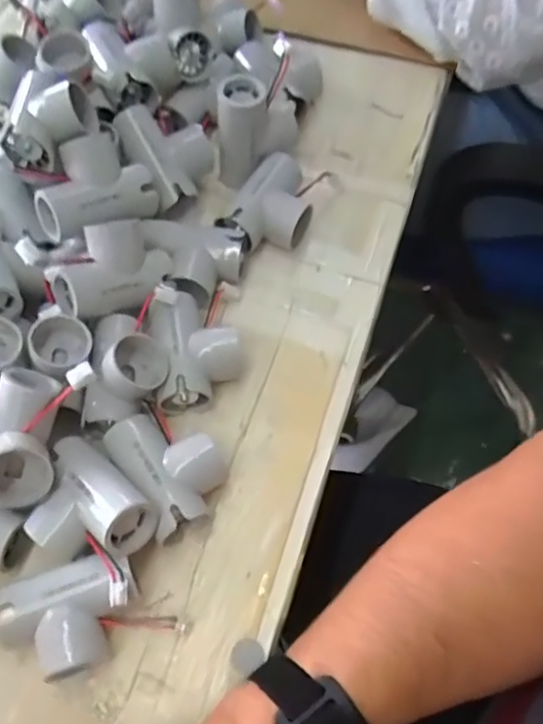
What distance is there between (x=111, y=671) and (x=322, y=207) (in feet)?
1.141

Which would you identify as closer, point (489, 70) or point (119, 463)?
point (119, 463)

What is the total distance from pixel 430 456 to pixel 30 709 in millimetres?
984

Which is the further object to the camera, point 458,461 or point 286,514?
point 458,461

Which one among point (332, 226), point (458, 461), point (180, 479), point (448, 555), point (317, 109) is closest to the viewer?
point (448, 555)

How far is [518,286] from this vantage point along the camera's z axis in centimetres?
83.9

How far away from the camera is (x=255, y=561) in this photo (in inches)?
13.64

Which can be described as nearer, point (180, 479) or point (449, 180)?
point (180, 479)

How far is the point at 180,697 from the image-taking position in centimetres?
30.5

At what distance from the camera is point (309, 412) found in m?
0.399

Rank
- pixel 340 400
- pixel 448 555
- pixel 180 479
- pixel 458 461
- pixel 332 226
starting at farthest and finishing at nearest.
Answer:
1. pixel 458 461
2. pixel 332 226
3. pixel 340 400
4. pixel 180 479
5. pixel 448 555

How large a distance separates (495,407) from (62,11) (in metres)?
1.055

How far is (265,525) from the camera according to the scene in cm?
36.0

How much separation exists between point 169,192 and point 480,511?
0.299 m

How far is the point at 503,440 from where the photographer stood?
4.081ft

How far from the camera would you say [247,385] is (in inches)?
15.70

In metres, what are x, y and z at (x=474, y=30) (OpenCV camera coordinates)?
(0.158, -0.257, 0.508)

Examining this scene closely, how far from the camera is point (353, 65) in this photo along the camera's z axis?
0.548 meters

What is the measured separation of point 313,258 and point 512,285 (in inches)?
19.08

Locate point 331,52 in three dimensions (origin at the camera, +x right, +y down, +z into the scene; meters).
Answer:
(0.051, -0.265, 0.551)

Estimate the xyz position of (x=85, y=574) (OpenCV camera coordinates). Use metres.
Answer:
(-0.098, 0.112, 0.306)

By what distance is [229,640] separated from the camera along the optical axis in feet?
1.064

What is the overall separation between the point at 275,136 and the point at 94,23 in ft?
0.538
